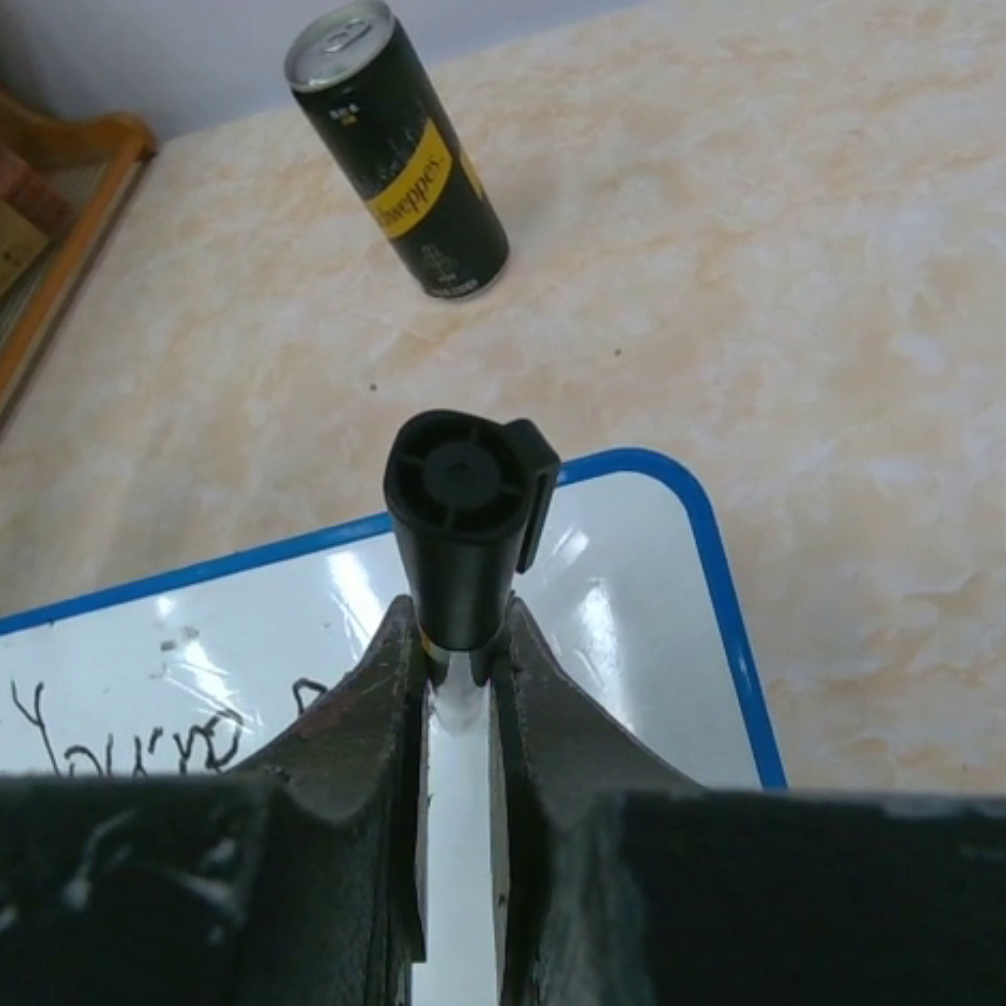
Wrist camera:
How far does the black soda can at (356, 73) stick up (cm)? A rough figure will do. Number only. 15
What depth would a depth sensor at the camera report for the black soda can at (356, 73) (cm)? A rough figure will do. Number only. 35
